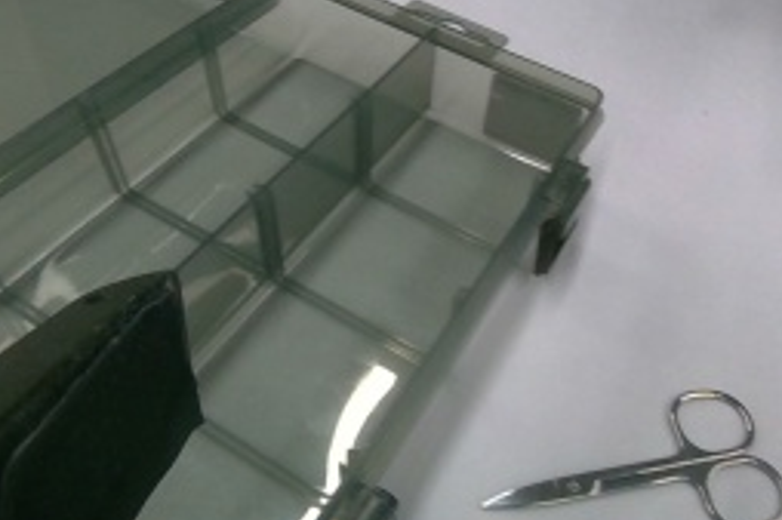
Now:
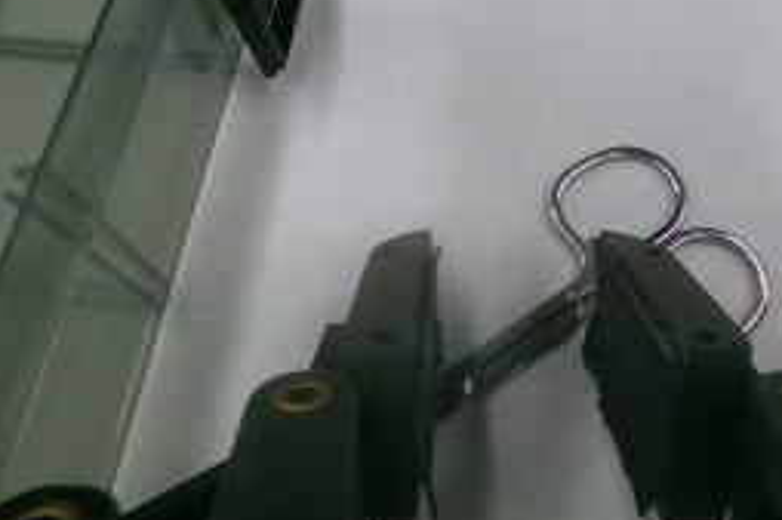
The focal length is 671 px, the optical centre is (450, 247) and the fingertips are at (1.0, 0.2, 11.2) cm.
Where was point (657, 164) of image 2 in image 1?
[740, 410]
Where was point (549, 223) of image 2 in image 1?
[667, 419]
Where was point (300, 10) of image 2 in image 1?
[563, 246]
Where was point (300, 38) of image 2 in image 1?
[558, 260]
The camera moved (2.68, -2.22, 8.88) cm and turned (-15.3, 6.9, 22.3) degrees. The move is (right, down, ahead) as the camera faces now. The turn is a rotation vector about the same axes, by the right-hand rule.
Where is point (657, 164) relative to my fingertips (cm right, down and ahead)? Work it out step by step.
Same point in image 1: (740, 410)
Lens distortion: small
With the camera's turn undone = (740, 410) rotated by (15.3, -6.9, -22.3) degrees = (652, 129)
Disparity in y = 129 − 164 = -35 px
Pixels from centre = 129 − 247 = -118 px
Depth = (focal length × move down − pixels from centre × move ahead) / disparity = (671 × (-2.22) − (-118) × 8.88) / (-35) = (-1489.62 − (-1047.84)) / (-35) = -441.78 / (-35) = 12.6 cm
Right of the camera = (x − centre x) × depth / focal length = (657 − 450) × 12.6 / 671 = 3.9 cm
Down from the camera = (y − centre y) × depth / focal length = (164 − 247) × 12.6 / 671 = -1.6 cm
Offset = (right, down, depth) − fingertips = (3.9, -1.6, 12.6) − (1.0, 0.2, 11.2) = (2.9, -1.8, 1.4) cm
Would closing now pinch that exact spot? no
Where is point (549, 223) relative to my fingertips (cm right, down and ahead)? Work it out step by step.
Same point in image 1: (667, 419)
Lens distortion: small
With the camera's turn undone = (667, 419) rotated by (15.3, -6.9, -22.3) degrees = (592, 163)
Disparity in y = 163 − 223 = -60 px
Pixels from centre = 163 − 247 = -84 px
Depth = (focal length × move down − pixels from centre × move ahead) / disparity = (671 × (-2.22) − (-84) × 8.88) / (-60) = (-1489.62 − (-745.92)) / (-60) = -743.7 / (-60) = 12.4 cm
Right of the camera = (x − centre x) × depth / focal length = (549 − 450) × 12.4 / 671 = 1.8 cm
Down from the camera = (y − centre y) × depth / focal length = (223 − 247) × 12.4 / 671 = -0.4 cm
Offset = (right, down, depth) − fingertips = (1.8, -0.4, 12.4) − (1.0, 0.2, 11.2) = (0.8, -0.6, 1.2) cm
Would closing now pinch that exact spot? maybe
